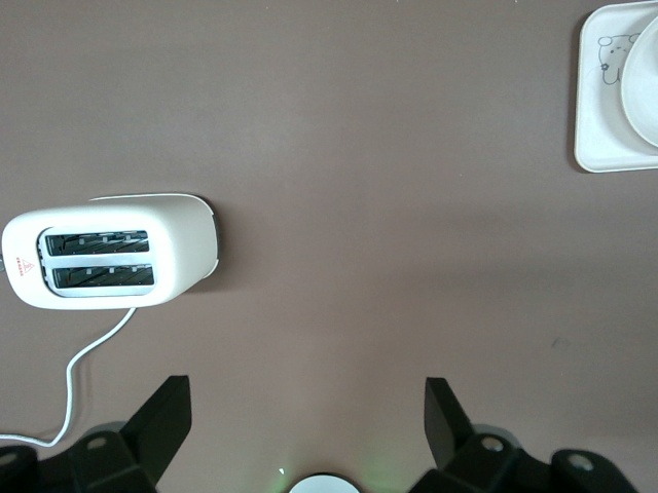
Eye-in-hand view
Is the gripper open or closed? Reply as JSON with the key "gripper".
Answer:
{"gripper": "open"}
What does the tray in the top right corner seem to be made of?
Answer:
Plastic
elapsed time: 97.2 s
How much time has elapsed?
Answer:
97.2 s
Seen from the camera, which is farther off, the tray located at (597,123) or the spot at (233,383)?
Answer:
The spot at (233,383)
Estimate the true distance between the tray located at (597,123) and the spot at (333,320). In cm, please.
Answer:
48.7 cm
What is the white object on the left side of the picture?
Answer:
A toaster
